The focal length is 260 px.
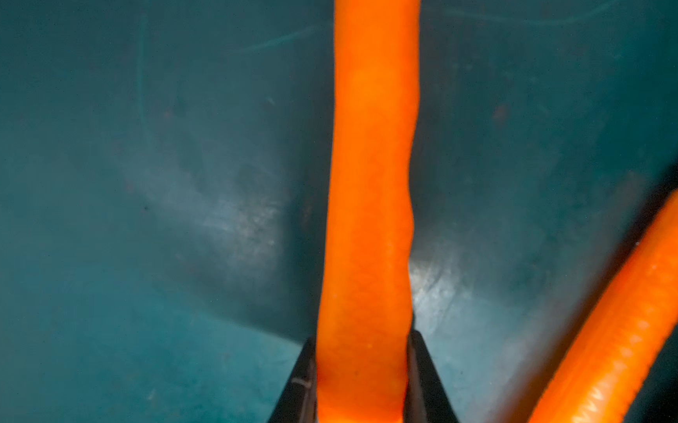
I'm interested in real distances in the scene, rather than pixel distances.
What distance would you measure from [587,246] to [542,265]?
0.046 feet

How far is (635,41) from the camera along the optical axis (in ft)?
0.194

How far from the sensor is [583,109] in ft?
0.213

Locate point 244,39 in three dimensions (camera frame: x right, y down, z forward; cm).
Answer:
(-2.2, -3.8, 6.3)

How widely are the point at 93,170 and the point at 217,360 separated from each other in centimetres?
7.3

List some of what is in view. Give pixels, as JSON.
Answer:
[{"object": "held sickle", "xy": [368, 164]}]

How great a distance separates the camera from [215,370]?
105 mm

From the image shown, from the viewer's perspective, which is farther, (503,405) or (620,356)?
(503,405)

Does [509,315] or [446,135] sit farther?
[509,315]

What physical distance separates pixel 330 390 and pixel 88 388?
10.7cm

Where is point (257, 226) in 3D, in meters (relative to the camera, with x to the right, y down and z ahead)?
(-0.025, 0.004, 0.081)

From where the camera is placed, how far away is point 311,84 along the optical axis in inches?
2.58

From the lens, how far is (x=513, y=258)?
82 mm

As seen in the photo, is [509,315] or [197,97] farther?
[509,315]

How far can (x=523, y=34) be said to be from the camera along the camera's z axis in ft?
0.196

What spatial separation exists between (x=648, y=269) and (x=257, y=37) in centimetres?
12.1

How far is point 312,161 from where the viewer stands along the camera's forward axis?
7.3cm

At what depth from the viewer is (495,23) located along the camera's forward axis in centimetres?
5.9
